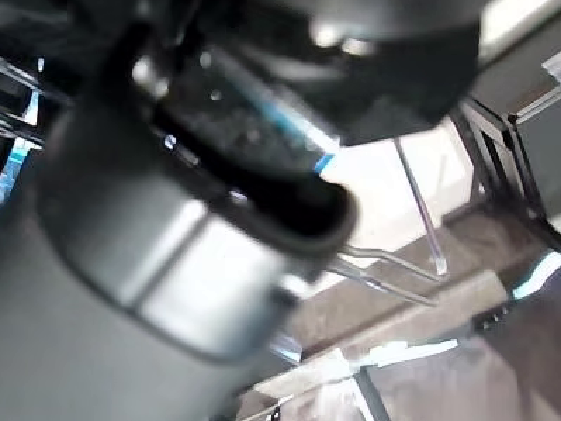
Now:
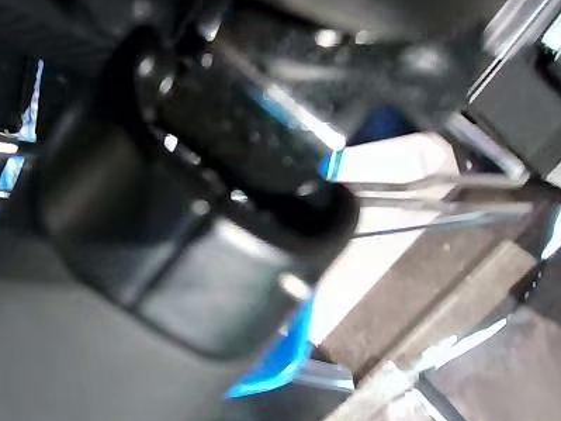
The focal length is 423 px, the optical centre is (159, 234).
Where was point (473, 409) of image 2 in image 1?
[399, 410]
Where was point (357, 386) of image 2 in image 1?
[303, 362]
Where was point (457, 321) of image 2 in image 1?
[415, 330]
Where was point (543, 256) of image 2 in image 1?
[515, 296]
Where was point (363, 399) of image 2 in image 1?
[303, 374]
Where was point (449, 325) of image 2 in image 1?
[406, 332]
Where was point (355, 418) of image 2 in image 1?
[289, 389]
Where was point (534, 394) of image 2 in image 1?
[459, 414]
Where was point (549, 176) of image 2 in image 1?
[555, 221]
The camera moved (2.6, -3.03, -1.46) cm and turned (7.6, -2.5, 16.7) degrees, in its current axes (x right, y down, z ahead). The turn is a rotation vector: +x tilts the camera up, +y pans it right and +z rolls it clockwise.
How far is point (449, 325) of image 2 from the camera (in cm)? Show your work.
In image 1: (406, 332)
Lens distortion: small
Without the rotation = (406, 332) rotated by (-7.6, 2.5, -16.7) degrees = (466, 312)
Parallax in x = 466 - 449 = 17 px
Pixels from centre = 466 - 159 = 307 px
Depth = (focal length × move right - pixels from centre × move ahead) / parallax = (423 × 2.6 - 307 × (-1.46)) / 17 = (1099.8 - (-448.22)) / 17 = 1548.02 / 17 = 91.1 cm
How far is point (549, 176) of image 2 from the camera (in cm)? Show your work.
In image 1: (555, 221)
Lens distortion: small
Without the rotation = (555, 221) rotated by (-7.6, 2.5, -16.7) degrees = (572, 157)
Parallax in x = 572 - 549 = 23 px
Pixels from centre = 572 - 159 = 413 px
Depth = (focal length × move right - pixels from centre × move ahead) / parallax = (423 × 2.6 - 413 × (-1.46)) / 23 = (1099.8 - (-602.98)) / 23 = 1702.78 / 23 = 74.0 cm
